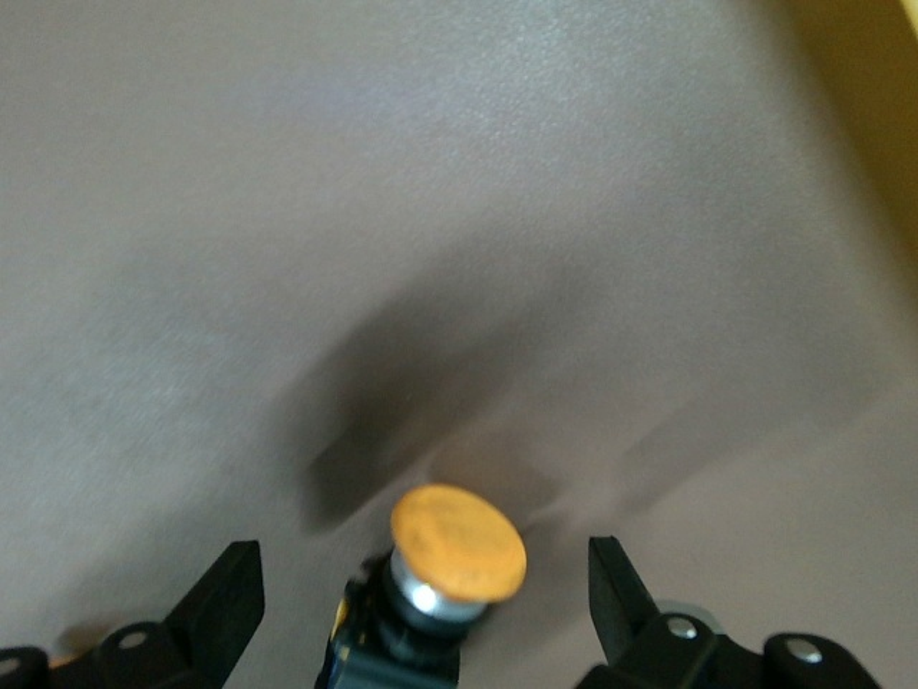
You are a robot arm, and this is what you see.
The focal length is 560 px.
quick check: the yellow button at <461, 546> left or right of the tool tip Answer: My answer: right.
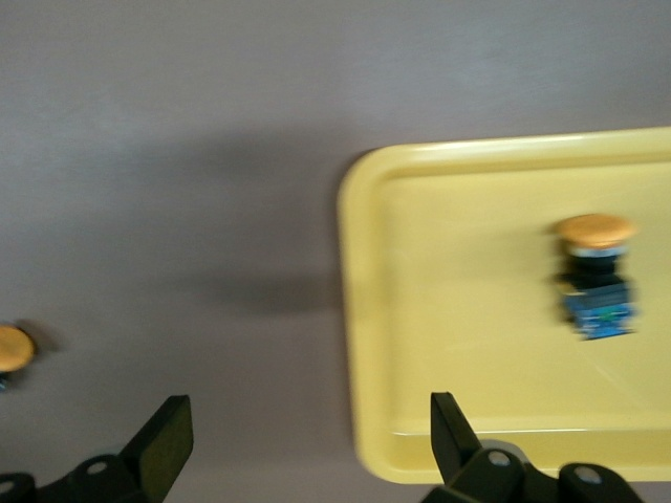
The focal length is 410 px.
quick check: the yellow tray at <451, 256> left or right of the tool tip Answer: My answer: right.
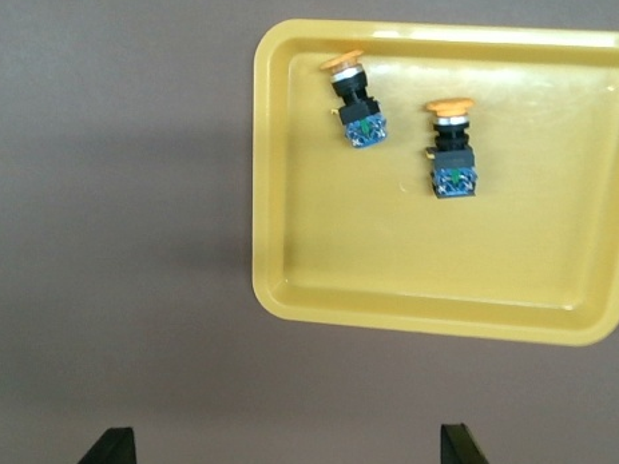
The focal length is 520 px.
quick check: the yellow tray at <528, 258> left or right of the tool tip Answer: My answer: right.
